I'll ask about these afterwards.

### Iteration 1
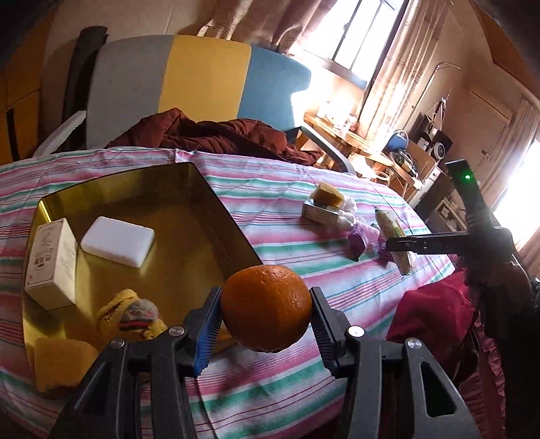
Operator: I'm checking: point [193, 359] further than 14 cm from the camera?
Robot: No

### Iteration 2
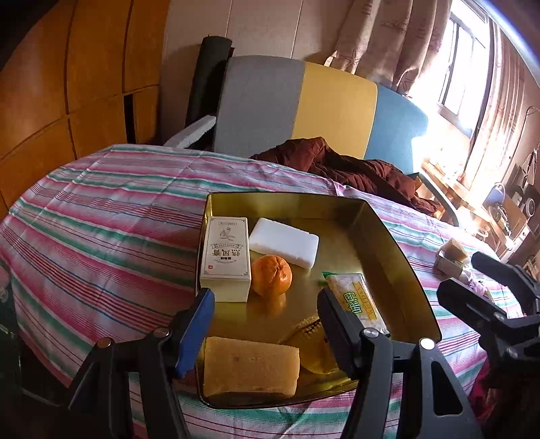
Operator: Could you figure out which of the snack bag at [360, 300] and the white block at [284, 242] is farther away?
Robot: The white block
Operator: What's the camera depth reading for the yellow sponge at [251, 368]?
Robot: About 13.6 cm

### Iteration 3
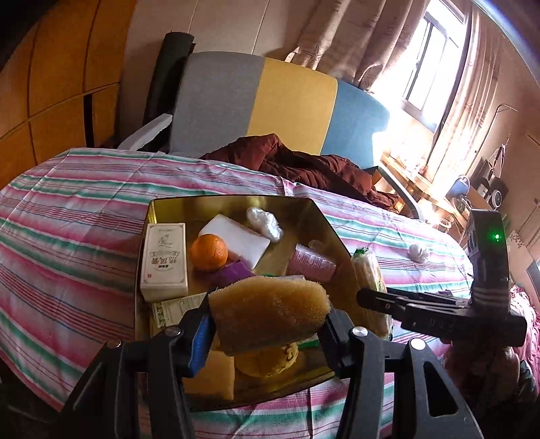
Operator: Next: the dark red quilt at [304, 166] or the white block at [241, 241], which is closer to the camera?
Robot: The white block
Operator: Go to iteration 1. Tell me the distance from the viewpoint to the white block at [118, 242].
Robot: About 21.2 cm
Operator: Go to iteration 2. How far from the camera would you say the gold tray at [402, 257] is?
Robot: About 25.5 cm
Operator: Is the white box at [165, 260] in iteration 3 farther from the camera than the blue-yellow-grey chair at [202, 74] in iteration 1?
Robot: No
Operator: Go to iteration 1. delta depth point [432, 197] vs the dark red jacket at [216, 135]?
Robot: About 146.3 cm
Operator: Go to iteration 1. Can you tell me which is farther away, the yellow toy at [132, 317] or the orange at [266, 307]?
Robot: The yellow toy
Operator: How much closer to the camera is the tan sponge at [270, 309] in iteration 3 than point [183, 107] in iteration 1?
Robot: 66.3 cm
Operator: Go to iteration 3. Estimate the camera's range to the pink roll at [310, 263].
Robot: About 28.4 cm
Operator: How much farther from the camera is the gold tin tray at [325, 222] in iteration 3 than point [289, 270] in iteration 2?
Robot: 8.9 cm
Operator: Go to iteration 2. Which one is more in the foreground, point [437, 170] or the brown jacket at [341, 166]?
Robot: The brown jacket at [341, 166]
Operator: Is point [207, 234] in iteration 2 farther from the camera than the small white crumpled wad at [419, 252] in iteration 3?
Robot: No
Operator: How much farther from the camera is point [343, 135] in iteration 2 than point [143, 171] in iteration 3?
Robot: 46.2 cm
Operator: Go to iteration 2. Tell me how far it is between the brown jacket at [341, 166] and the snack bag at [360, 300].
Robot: About 49.9 cm
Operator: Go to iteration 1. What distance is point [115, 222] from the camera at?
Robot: About 22.9 cm
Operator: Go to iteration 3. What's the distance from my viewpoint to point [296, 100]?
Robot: About 81.5 cm
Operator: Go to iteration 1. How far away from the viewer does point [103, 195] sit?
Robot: About 24.8 cm
